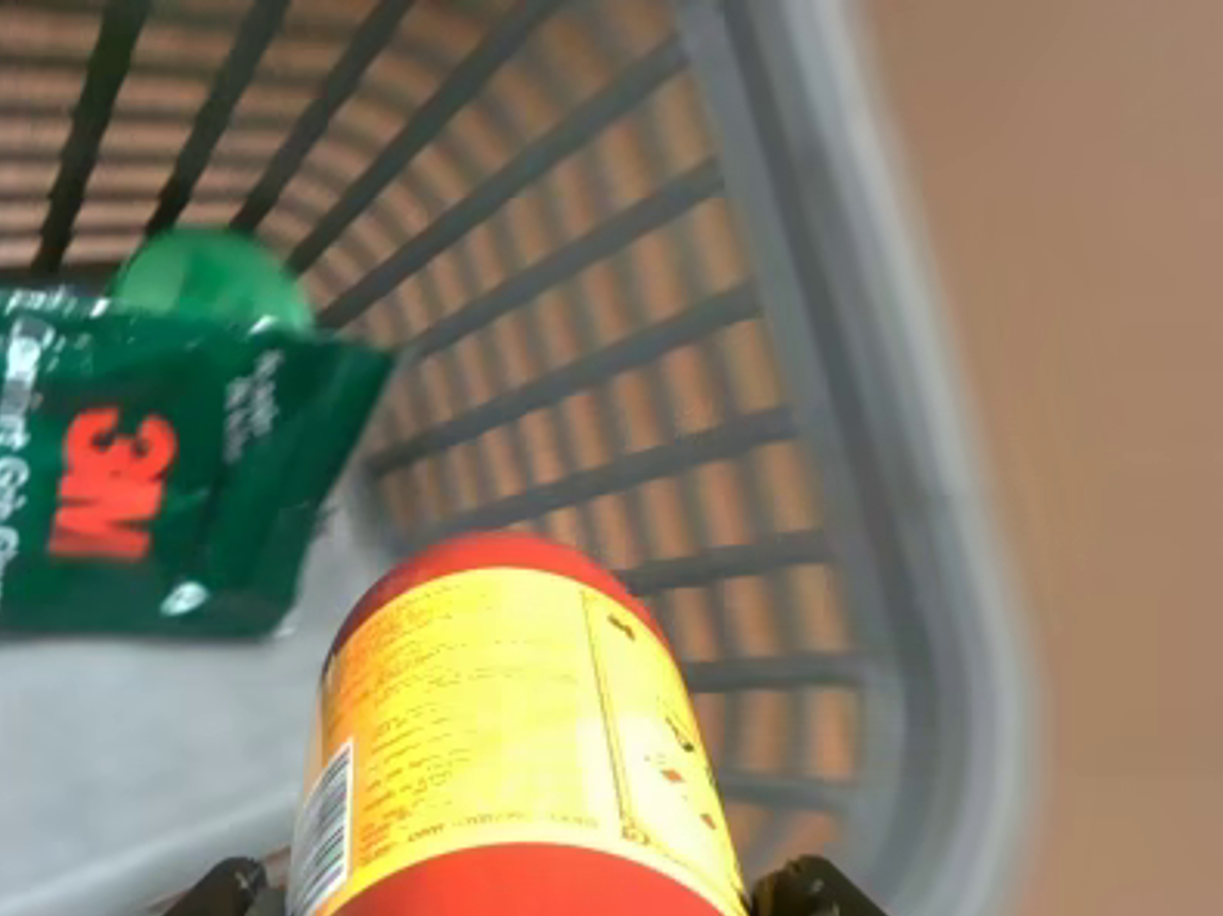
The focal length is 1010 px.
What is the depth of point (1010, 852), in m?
0.24
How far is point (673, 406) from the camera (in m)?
0.30
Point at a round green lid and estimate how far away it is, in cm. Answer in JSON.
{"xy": [199, 273], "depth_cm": 31.9}
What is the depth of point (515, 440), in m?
0.36
